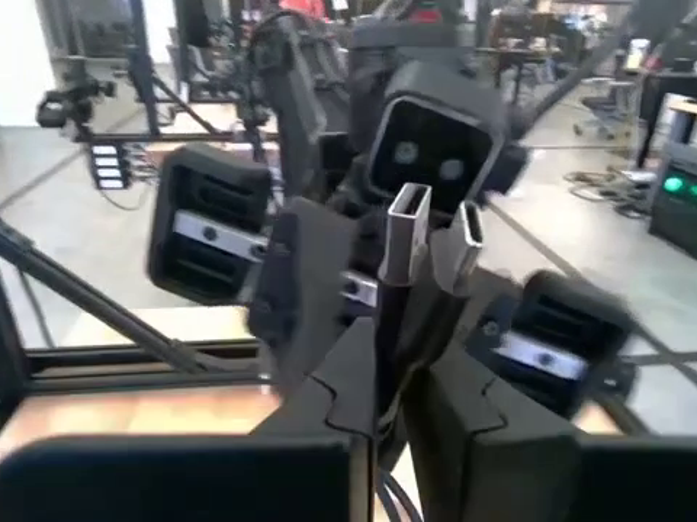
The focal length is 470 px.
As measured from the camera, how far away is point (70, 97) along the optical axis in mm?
1615

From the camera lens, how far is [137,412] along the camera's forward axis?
0.562m

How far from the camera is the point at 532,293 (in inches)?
7.18

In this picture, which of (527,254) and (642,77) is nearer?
(527,254)

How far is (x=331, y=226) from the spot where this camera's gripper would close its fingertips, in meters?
0.068

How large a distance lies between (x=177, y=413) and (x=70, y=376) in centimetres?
16.0

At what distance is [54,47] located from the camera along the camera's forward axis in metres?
4.263

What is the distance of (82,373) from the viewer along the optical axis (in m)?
0.603

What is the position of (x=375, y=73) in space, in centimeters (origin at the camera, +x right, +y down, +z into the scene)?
(1.2, -8.8, 21.9)

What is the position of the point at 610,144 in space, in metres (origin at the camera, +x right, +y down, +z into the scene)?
(2.870, -1.281, 5.143)

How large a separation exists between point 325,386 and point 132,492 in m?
0.040

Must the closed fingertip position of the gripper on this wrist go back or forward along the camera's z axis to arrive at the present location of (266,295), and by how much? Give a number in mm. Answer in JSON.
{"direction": "forward", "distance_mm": 68}

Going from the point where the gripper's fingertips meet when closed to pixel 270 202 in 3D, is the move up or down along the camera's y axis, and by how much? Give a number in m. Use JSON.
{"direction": "up", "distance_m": 0.042}

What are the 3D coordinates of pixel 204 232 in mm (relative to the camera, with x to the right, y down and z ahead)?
(-58, -11, 189)

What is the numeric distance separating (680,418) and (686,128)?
2605mm

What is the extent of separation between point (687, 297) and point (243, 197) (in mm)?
2960

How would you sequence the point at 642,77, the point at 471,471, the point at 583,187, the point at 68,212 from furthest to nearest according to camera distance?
1. the point at 583,187
2. the point at 642,77
3. the point at 68,212
4. the point at 471,471

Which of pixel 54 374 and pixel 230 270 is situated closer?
pixel 230 270

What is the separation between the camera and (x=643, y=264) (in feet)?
9.263

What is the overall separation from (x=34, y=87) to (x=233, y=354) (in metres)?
5.110

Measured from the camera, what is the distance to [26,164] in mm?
4036

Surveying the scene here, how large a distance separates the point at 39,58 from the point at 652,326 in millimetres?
5322

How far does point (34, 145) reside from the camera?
4.572 meters

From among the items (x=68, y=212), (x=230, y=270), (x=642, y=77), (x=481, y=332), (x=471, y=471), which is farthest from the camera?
(x=642, y=77)

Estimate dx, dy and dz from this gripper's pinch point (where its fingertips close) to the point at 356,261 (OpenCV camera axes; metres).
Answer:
(-0.007, -0.018, 0.067)

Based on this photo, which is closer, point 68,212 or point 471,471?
point 471,471

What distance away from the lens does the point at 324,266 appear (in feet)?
0.555
